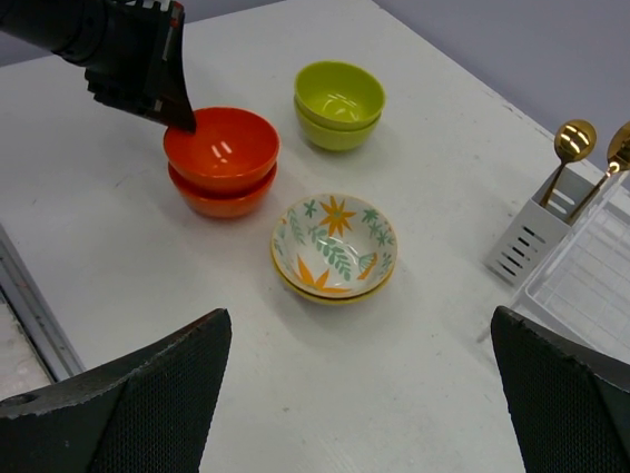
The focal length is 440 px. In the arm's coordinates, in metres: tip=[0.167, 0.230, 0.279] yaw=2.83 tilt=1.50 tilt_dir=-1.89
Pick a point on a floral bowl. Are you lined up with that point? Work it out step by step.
Floral bowl: pixel (335, 245)
Spot straight below the gripper: (309, 462)
Error right in the picture ≈ 0.010 m
Error up in the picture ≈ 0.211 m
Picture right, in the arm's axes = (cos(yaw), sin(yaw)) = (cos(2.83), sin(2.83)) = (-0.952, 0.307)
Picture up, in the arm's axes = (-sin(yaw), cos(yaw)) = (-0.307, -0.952)
Move = error right × picture right + error up × picture up = 0.010 × (-0.952, 0.307) + 0.211 × (-0.307, -0.952) = (-0.074, -0.198) m
Target = tip + move = (0.167, 0.230) + (-0.074, -0.198) = (0.093, 0.032) m
Length of the move = √((-0.074)² + (-0.198)²) = 0.211 m
Lined up (within 0.02 m)? 0.211 ≥ 0.02, so no
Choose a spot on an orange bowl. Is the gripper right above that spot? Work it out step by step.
Orange bowl: pixel (214, 206)
Spot straight below the gripper: (309, 462)
Error right in the picture ≈ -0.118 m
Error up in the picture ≈ 0.226 m
Picture right, in the arm's axes = (cos(yaw), sin(yaw)) = (cos(2.83), sin(2.83)) = (-0.952, 0.307)
Picture up, in the arm's axes = (-sin(yaw), cos(yaw)) = (-0.307, -0.952)
Move = error right × picture right + error up × picture up = -0.118 × (-0.952, 0.307) + 0.226 × (-0.307, -0.952) = (0.043, -0.251) m
Target = tip + move = (0.167, 0.230) + (0.043, -0.251) = (0.210, -0.021) m
Length of the move = √(0.043² + (-0.251)²) = 0.255 m
Lined up (within 0.02 m)? 0.255 ≥ 0.02, so no
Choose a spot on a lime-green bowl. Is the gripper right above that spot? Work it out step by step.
Lime-green bowl: pixel (332, 139)
Spot straight below the gripper: (309, 462)
Error right in the picture ≈ -0.004 m
Error up in the picture ≈ 0.355 m
Picture right, in the arm's axes = (cos(yaw), sin(yaw)) = (cos(2.83), sin(2.83)) = (-0.952, 0.307)
Picture up, in the arm's axes = (-sin(yaw), cos(yaw)) = (-0.307, -0.952)
Move = error right × picture right + error up × picture up = -0.004 × (-0.952, 0.307) + 0.355 × (-0.307, -0.952) = (-0.105, -0.339) m
Target = tip + move = (0.167, 0.230) + (-0.105, -0.339) = (0.062, -0.109) m
Length of the move = √((-0.105)² + (-0.339)²) = 0.355 m
Lined up (within 0.02 m)? 0.355 ≥ 0.02, so no
